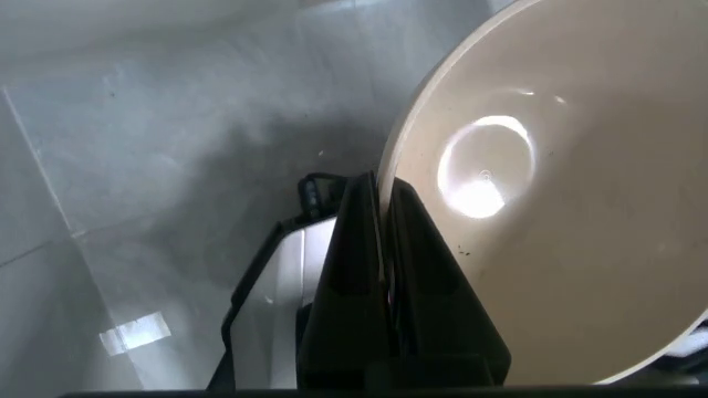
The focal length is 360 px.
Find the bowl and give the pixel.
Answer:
[553,199]

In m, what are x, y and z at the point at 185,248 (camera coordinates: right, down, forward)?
(-0.302, 0.083, 0.643)

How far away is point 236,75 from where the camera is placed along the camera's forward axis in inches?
23.81

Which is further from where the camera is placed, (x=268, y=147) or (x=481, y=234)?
(x=268, y=147)

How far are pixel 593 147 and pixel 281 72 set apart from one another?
0.550 meters

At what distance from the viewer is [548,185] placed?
0.177 m

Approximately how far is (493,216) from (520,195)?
0.057 feet

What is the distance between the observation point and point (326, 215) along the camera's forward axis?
0.457 metres

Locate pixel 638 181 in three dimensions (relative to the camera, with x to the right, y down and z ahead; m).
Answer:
(0.127, -0.009, 0.158)

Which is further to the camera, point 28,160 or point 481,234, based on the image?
point 28,160

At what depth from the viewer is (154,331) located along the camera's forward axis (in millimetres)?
662

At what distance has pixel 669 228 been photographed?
15.0cm

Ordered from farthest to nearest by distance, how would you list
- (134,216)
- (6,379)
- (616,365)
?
(134,216)
(6,379)
(616,365)

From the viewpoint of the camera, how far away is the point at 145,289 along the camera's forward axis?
2.110ft

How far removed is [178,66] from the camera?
0.582m

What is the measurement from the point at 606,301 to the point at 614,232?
1.25 inches

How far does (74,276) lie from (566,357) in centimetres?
69.9

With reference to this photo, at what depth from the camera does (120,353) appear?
25.42 inches
